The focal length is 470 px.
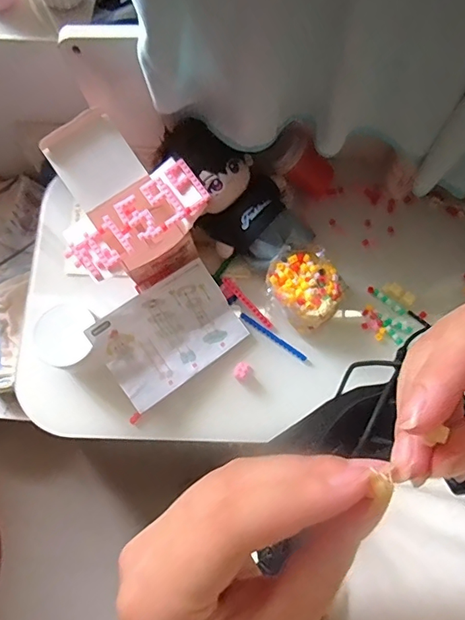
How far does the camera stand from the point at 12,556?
1.26 meters

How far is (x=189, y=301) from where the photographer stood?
59.7 centimetres

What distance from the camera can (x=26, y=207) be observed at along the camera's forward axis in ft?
2.72

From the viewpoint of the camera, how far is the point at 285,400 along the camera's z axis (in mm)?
601

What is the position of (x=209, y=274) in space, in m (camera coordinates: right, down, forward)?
(-0.029, -0.045, 0.606)

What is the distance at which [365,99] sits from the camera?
533 mm

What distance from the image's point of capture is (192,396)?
61.3 cm

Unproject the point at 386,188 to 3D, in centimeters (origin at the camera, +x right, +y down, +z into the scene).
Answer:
(21.6, -17.1, 65.5)

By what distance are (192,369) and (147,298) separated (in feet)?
0.34

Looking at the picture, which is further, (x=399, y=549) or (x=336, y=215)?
(x=336, y=215)

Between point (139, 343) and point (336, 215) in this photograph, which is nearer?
point (139, 343)

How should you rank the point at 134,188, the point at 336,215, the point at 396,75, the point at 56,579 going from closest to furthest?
the point at 396,75 < the point at 134,188 < the point at 336,215 < the point at 56,579

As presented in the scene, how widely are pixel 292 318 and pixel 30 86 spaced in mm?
487

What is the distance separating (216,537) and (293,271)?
1.524 feet

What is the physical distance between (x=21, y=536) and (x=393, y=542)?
4.222 feet

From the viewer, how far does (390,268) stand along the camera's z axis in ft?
2.11

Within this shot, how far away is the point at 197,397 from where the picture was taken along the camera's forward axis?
61.3 cm

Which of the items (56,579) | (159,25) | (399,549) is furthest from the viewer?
(56,579)

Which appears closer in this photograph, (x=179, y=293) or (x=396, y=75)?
(x=396, y=75)

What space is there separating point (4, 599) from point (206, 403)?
103.4 centimetres

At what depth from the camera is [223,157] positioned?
58.1 cm

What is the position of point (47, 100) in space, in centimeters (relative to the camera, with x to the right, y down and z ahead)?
(-26.5, -30.0, 68.3)

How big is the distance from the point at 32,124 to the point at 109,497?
3.444 ft
